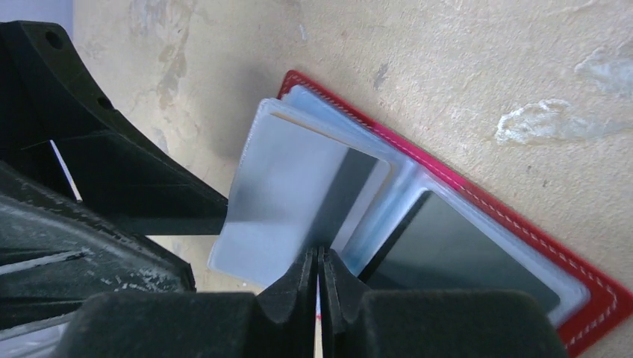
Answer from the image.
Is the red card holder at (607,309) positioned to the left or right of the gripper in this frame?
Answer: Right
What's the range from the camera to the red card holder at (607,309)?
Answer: 96 millimeters
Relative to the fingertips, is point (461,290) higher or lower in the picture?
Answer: Lower
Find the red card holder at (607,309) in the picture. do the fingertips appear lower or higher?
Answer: Higher
